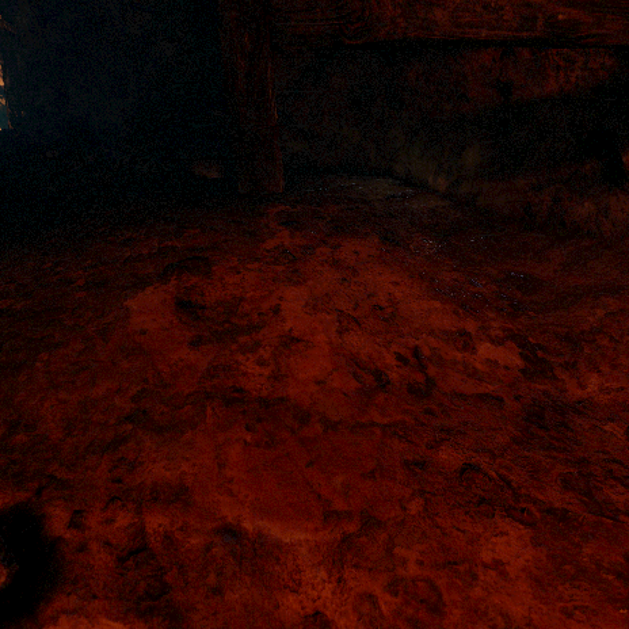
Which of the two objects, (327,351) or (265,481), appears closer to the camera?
(265,481)

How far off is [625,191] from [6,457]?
6.92 feet

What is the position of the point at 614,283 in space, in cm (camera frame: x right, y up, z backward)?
(106, 11, -145)

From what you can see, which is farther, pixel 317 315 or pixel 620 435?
pixel 317 315

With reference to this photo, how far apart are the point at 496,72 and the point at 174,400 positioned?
1.95m

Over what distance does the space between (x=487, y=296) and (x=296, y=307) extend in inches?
28.6

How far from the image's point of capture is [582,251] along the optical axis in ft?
5.34

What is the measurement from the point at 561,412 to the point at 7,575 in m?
1.24

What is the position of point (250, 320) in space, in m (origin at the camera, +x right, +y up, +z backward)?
(-0.20, -0.02, -1.43)

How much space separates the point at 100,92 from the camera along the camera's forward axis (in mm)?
4338

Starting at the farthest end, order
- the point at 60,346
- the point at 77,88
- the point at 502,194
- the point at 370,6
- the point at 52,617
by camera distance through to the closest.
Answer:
the point at 77,88, the point at 502,194, the point at 370,6, the point at 60,346, the point at 52,617

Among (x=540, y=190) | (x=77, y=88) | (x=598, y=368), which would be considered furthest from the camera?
(x=77, y=88)

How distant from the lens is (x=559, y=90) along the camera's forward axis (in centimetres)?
171

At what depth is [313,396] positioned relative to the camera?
1.19m

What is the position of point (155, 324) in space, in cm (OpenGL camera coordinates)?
(-51, -3, -147)

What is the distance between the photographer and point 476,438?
1.07 meters

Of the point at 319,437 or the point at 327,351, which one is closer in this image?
the point at 319,437

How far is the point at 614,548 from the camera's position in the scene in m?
0.78

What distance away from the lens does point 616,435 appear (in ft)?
3.50

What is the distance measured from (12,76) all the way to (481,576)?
633 centimetres

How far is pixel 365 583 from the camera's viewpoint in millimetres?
865

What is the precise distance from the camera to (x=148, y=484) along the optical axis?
3.52 ft

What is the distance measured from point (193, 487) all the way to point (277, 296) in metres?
0.67
